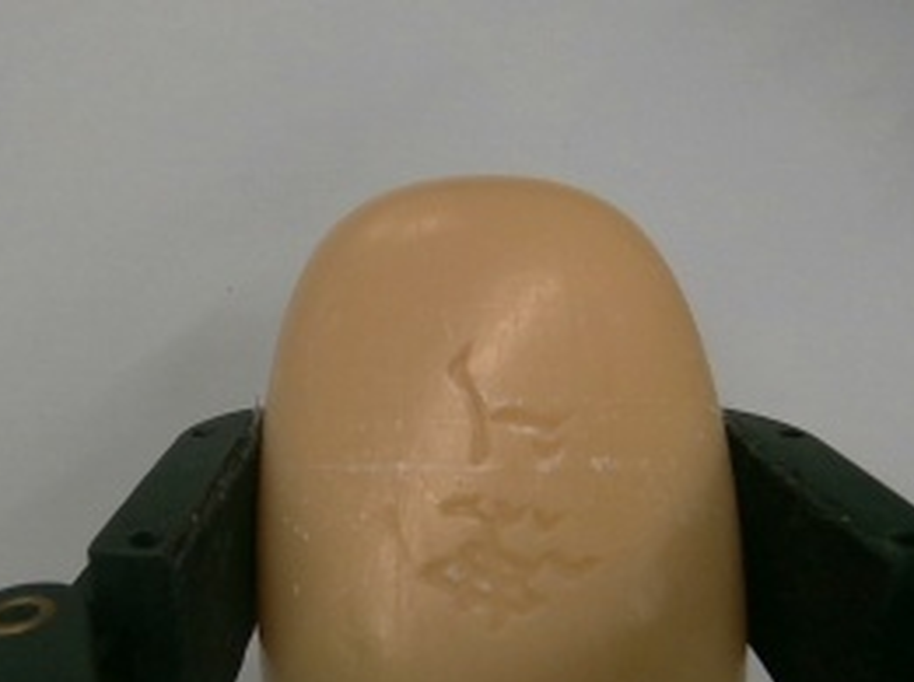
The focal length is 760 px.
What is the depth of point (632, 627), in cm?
7.4
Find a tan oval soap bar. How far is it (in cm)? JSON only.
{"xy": [506, 631], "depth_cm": 7.3}
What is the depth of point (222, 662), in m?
0.08
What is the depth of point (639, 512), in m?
0.08
